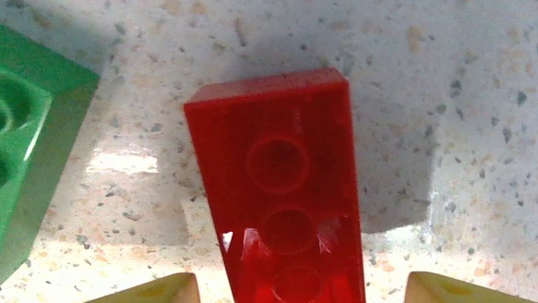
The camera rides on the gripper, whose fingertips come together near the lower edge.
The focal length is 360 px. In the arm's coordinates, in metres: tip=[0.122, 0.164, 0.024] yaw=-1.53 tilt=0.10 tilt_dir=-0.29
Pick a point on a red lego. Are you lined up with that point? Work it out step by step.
Red lego: at (277, 209)
Spot straight below the gripper: (302, 291)
Error right in the picture ≈ -0.006 m
Error up in the picture ≈ 0.025 m
Picture right, in the arm's axes = (cos(yaw), sin(yaw)) = (cos(-1.53), sin(-1.53)) = (0.041, -0.999)
Picture up, in the arm's axes = (-sin(yaw), cos(yaw)) = (0.999, 0.041)
Move = error right × picture right + error up × picture up = -0.006 × (0.041, -0.999) + 0.025 × (0.999, 0.041) = (0.025, 0.007) m
Target = tip + move = (0.122, 0.164) + (0.025, 0.007) = (0.147, 0.171) m
Distance to move = √(0.025² + 0.007²) = 0.026 m
Lined up (within 0.02 m)? 0.026 ≥ 0.02, so no
